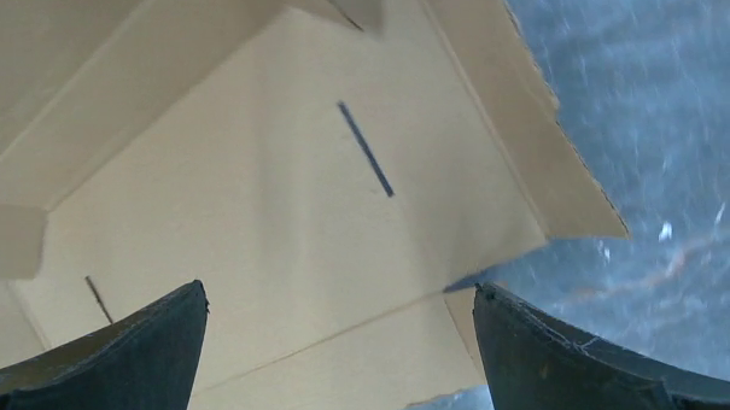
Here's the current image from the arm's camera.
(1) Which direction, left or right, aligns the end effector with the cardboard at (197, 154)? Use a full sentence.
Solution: The cardboard at (197, 154) lies to the gripper's left.
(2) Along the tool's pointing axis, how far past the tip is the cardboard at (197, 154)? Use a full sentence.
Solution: The approach depth from the fingertips to the cardboard at (197, 154) is about 17.6 cm.
